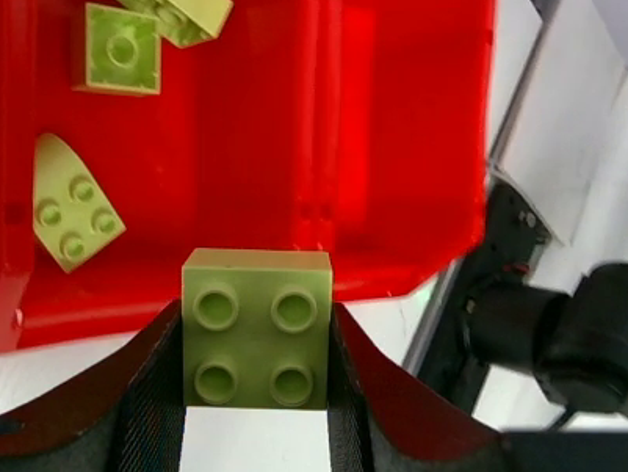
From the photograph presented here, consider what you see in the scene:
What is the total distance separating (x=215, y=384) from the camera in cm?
12.9

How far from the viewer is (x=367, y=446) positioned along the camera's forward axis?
79mm

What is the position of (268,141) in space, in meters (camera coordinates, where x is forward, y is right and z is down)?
(0.254, -0.019, -0.039)

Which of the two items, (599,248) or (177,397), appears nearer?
(177,397)

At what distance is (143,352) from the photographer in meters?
0.11

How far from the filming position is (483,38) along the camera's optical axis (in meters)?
0.31

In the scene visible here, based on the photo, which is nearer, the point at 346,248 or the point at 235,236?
the point at 235,236

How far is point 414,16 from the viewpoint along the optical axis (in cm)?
32.7

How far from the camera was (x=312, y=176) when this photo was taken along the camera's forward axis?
0.25m

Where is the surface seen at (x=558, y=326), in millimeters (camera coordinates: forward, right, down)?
(379, 148, 55)

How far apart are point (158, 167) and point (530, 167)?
0.31 m

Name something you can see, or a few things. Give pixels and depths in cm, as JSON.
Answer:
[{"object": "red tray", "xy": [411, 257], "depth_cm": 34.8}]

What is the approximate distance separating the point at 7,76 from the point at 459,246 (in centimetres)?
23.5

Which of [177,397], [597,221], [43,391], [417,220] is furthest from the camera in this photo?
[597,221]

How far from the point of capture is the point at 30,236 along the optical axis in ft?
0.58

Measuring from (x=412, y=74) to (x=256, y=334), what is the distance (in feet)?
0.82

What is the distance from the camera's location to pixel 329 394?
12.6 centimetres

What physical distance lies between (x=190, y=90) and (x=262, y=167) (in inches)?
2.42
